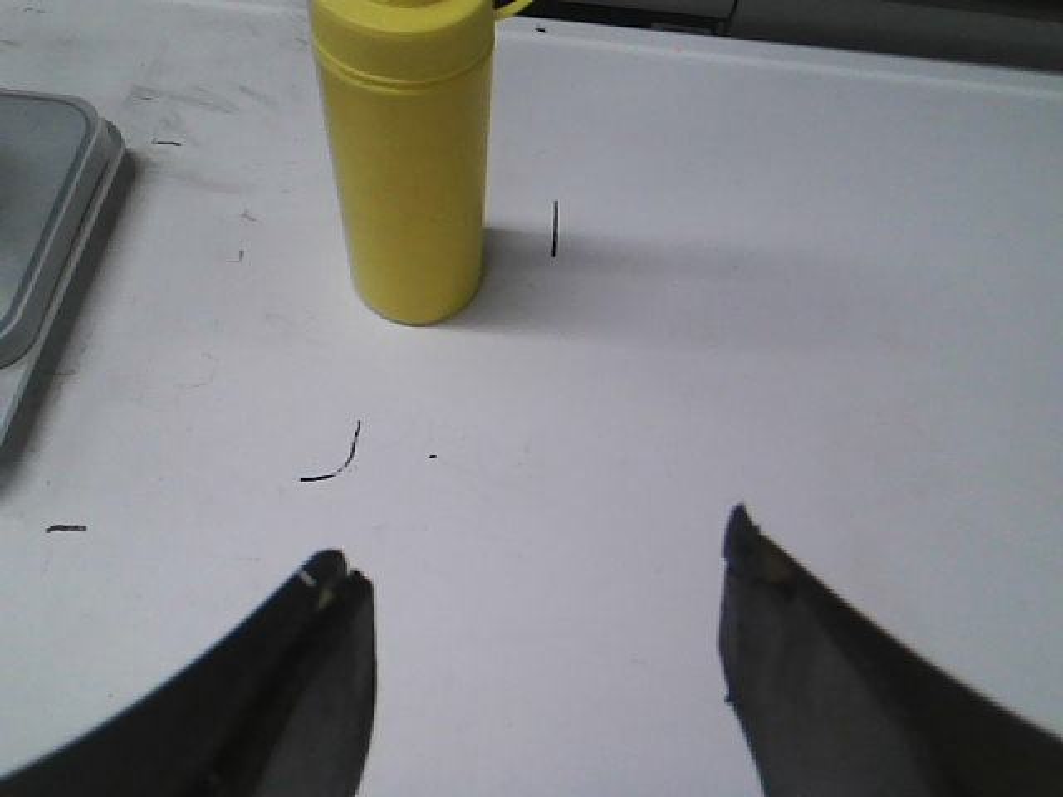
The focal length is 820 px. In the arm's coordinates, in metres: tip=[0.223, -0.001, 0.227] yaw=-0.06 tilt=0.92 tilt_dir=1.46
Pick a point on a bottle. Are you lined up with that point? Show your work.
Bottle: at (404, 65)
Spot straight below the gripper: (512, 782)
Gap right in the picture: about -0.039 m
Gap up in the picture: about 0.191 m
Picture right, in the arm's axes = (cos(yaw), sin(yaw)) = (cos(-0.06), sin(-0.06)) = (0.998, -0.060)
Picture up, in the arm's axes = (-sin(yaw), cos(yaw)) = (0.060, 0.998)
Move = gap right * picture right + gap up * picture up = -0.039 * (0.998, -0.060) + 0.191 * (0.060, 0.998) = (-0.027, 0.193) m
New position = tip + move = (0.223, -0.001) + (-0.027, 0.193) = (0.196, 0.192) m
Length of the move = sqrt((-0.027)^2 + 0.193^2) = 0.195 m
Lined up (within 0.02 m)? 0.195 >= 0.02, so no
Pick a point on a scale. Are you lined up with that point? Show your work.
Scale: at (63, 161)
Spot straight below the gripper: (512, 782)
Gap right in the picture: about -0.206 m
Gap up in the picture: about 0.252 m
Picture right, in the arm's axes = (cos(yaw), sin(yaw)) = (cos(-0.06), sin(-0.06)) = (0.998, -0.060)
Picture up, in the arm's axes = (-sin(yaw), cos(yaw)) = (0.060, 0.998)
Move = gap right * picture right + gap up * picture up = -0.206 * (0.998, -0.060) + 0.252 * (0.060, 0.998) = (-0.190, 0.264) m
New position = tip + move = (0.223, -0.001) + (-0.190, 0.264) = (0.033, 0.263) m
Length of the move = sqrt((-0.190)^2 + 0.264^2) = 0.325 m
Lined up (within 0.02 m)? 0.325 >= 0.02, so no
